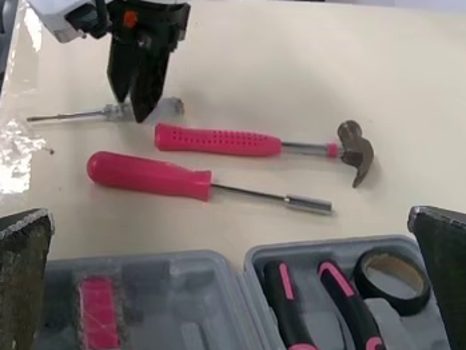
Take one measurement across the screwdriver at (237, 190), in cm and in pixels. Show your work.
Actual size ≈ 17.4 cm
Edge pixels: (87, 165), (332, 206)
Size in pixels = √((332 - 87)² + (206 - 165)²) = 248 px
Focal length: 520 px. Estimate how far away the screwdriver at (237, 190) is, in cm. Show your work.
Distance from the camera = focal length · actual size / size in pixels = 520 · 17.4 / 248 = 36.5 cm
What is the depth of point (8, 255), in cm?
7.9
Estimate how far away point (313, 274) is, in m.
0.309
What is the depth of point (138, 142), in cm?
41.6
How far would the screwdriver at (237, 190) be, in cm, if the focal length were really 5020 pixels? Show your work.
Distance from the camera = focal length · actual size / size in pixels = 5020 · 17.4 / 248 = 352.2 cm
